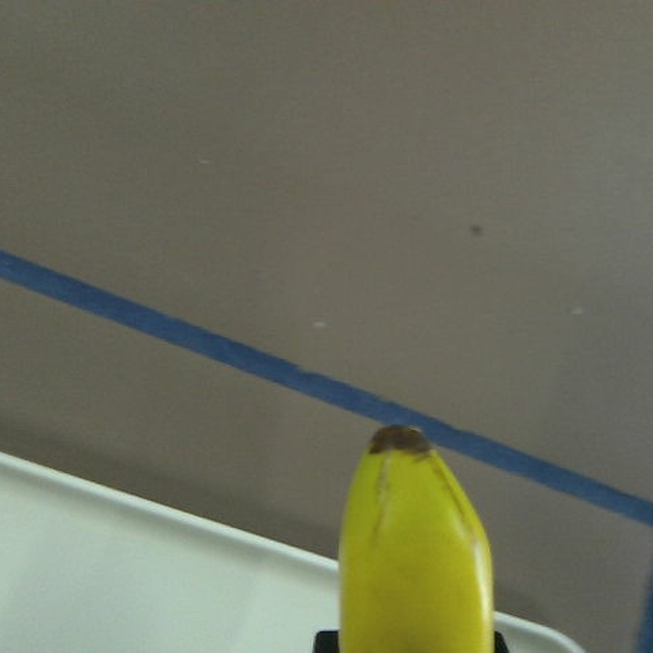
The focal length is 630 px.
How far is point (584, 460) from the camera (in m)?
0.285
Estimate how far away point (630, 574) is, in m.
0.284
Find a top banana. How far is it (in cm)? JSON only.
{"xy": [414, 543], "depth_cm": 12.4}
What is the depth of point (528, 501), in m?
0.277
